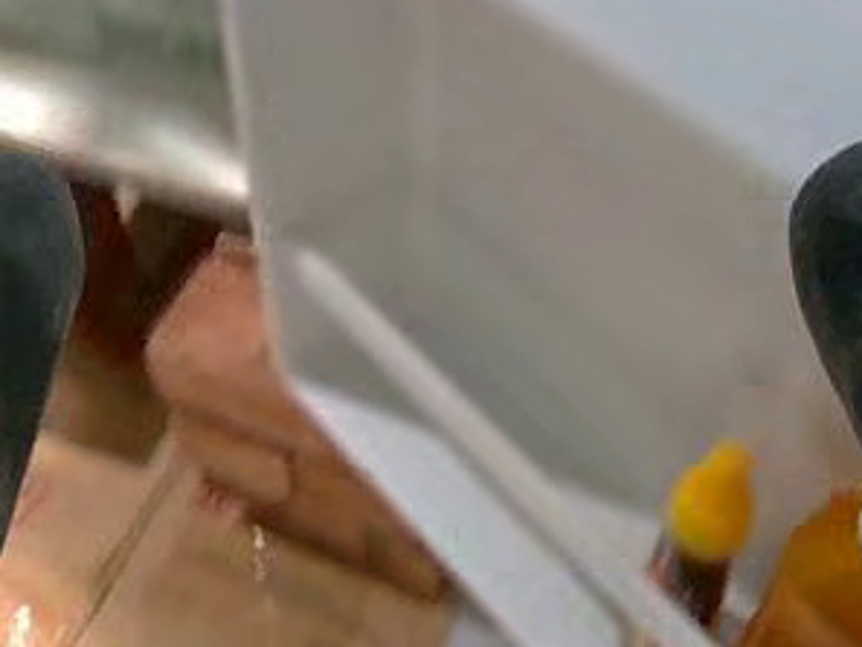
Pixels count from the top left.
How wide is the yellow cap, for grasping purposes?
3cm
